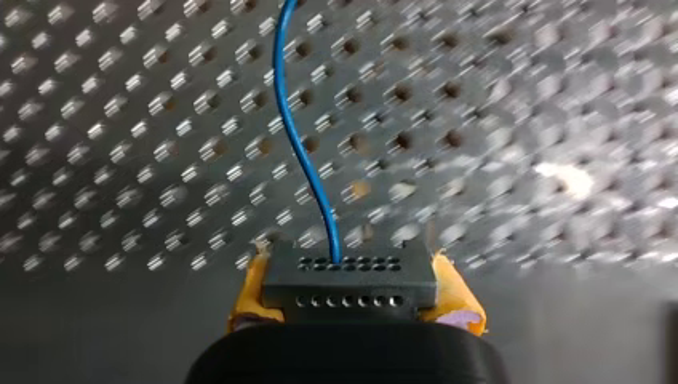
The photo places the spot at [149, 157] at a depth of 209 millimetres.
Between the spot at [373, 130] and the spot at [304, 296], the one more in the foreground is the spot at [304, 296].
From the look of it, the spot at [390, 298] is 110 millimetres from the camera.
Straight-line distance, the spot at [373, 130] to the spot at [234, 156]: 60 millimetres.
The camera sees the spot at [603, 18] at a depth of 185 millimetres.
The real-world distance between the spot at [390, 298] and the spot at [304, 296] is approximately 20 millimetres.
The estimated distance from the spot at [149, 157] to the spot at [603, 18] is 192 millimetres.
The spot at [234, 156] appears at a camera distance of 206 millimetres.
